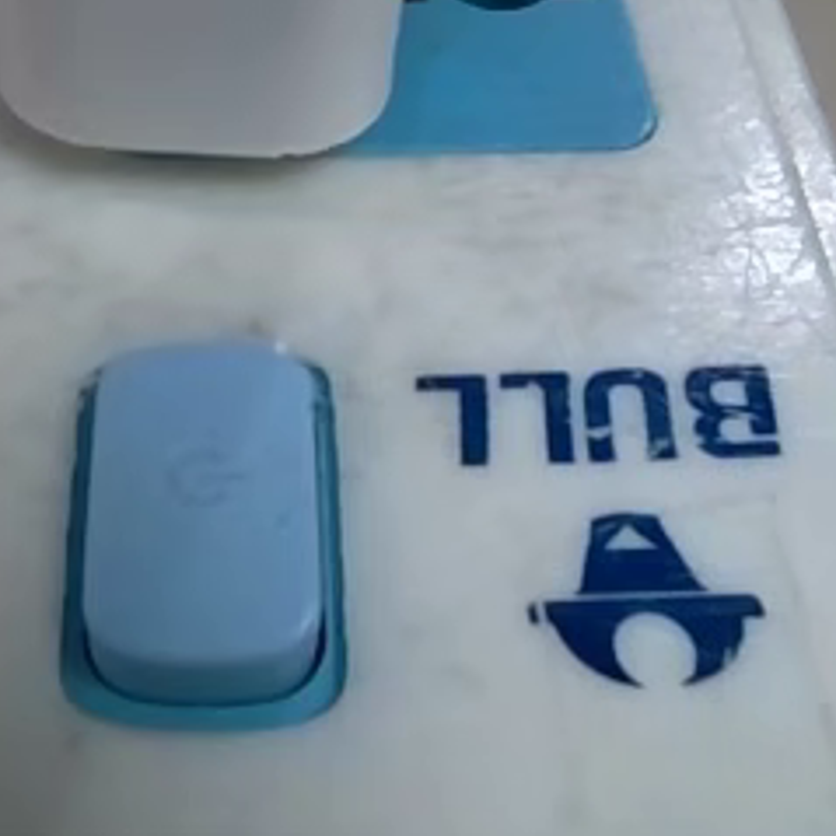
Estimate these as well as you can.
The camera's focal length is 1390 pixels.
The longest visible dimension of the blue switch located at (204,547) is 19mm.
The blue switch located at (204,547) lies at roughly 64mm from the camera.
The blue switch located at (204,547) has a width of 13mm.
